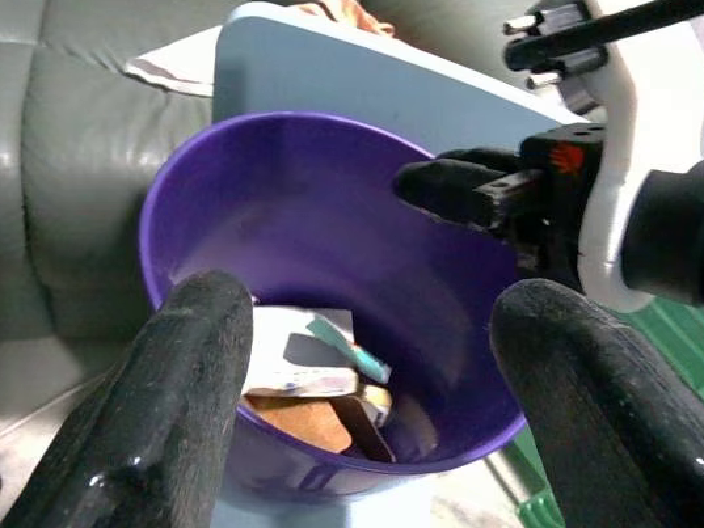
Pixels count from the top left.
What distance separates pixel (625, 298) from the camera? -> ~7.1 inches
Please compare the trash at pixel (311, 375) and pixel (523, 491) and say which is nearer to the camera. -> The trash at pixel (311, 375)
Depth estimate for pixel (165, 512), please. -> ~2.3 inches
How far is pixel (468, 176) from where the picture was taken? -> ~7.9 inches
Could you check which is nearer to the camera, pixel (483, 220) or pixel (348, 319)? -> Pixel (483, 220)
